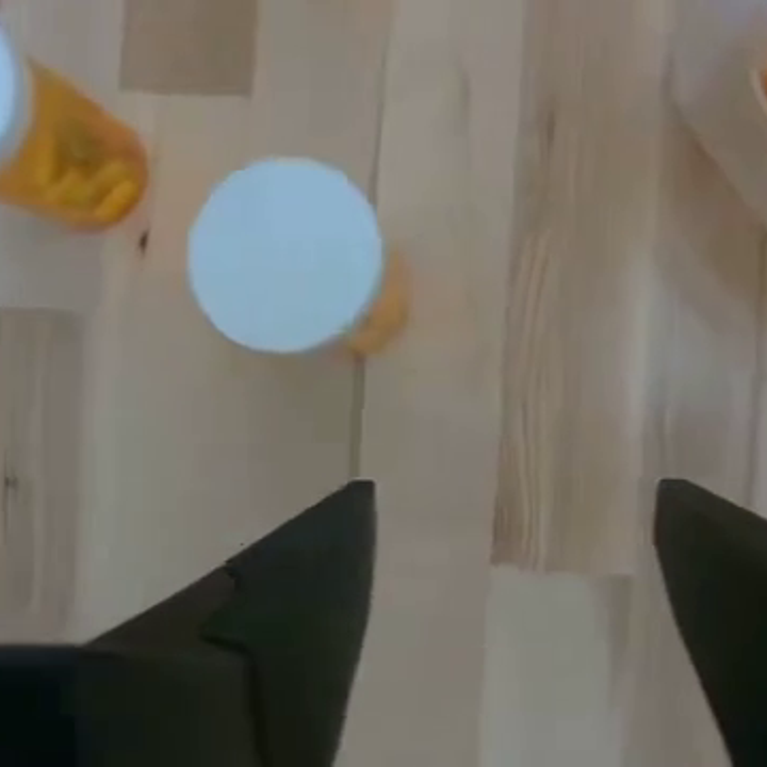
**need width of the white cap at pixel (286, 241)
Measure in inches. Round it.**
Around 2 in across.

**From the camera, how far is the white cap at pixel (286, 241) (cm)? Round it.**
Maybe 16 cm.

